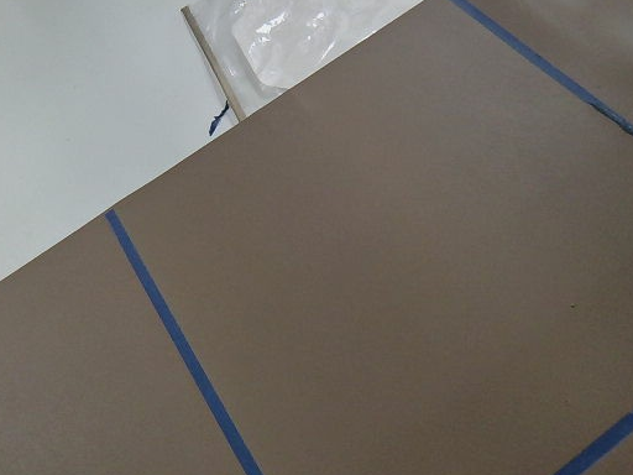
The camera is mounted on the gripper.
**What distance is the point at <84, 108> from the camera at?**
In camera coordinates, the point at <84, 108> has a depth of 76.1 centimetres.

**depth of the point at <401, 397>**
The point at <401, 397> has a depth from the camera of 42.3 centimetres.

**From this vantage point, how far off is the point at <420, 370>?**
The depth of the point at <420, 370> is 42.9 centimetres.

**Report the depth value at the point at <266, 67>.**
The point at <266, 67> appears at a camera distance of 72.2 centimetres.

